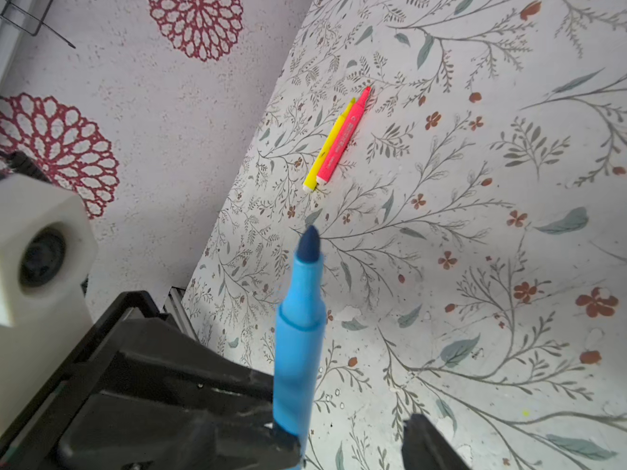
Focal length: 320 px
To put the yellow pen at (339, 123) at the blue pen at (301, 311), which way in the frame must it move? Answer with up or down.
down
Suppose the blue pen at (301, 311) doesn't move. Would the yellow pen at (339, 123) have to travel farther from the camera or closer to the camera to reach it?
closer
The gripper should back off from the yellow pen at (339, 123); which way should it move sideways?
left
